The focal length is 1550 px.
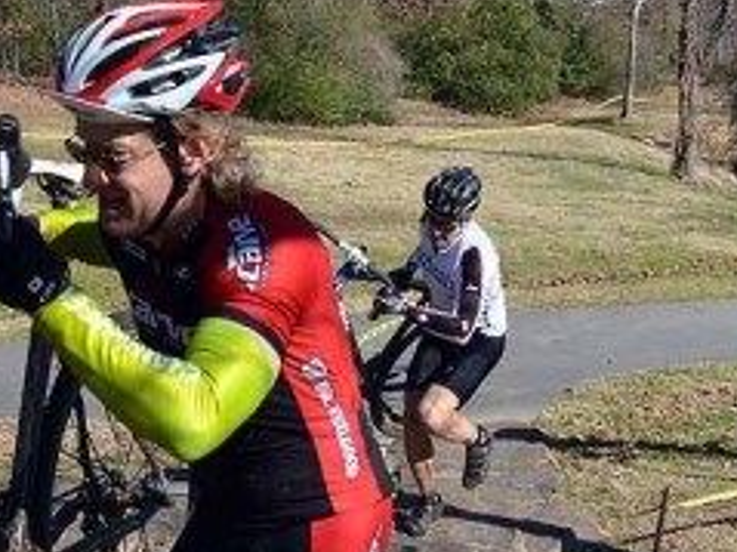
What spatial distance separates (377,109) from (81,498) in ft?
120

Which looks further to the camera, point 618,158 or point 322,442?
point 618,158

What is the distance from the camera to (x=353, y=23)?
1608 inches

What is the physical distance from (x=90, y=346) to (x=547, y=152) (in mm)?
33459

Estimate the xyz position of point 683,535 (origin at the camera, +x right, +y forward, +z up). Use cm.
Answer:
(173, 833, -142)

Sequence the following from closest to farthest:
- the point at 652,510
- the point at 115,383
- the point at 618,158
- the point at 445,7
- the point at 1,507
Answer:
the point at 115,383 < the point at 1,507 < the point at 652,510 < the point at 618,158 < the point at 445,7

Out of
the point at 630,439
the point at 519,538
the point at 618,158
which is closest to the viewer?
the point at 519,538

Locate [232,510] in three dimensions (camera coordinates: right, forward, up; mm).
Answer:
(-295, 3380, -511)

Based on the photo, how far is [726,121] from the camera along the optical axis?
4494 centimetres

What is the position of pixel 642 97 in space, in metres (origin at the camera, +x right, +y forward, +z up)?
(10.07, 56.90, 6.54)

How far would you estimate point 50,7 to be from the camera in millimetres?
42282

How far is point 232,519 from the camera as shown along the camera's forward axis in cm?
338

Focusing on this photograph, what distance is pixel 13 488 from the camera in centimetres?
422

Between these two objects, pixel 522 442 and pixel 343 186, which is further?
pixel 343 186

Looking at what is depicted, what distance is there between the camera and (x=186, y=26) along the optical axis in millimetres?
3332

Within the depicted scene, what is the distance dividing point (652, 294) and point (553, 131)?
2381 cm

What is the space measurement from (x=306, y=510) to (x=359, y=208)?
21.3 m

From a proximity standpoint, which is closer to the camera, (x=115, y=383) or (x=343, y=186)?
(x=115, y=383)

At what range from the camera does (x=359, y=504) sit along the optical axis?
3399mm

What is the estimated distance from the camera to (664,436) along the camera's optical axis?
1103 cm

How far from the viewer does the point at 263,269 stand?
3.21 metres

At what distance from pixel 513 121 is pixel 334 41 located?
30.3 ft

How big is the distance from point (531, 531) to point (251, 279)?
462 centimetres
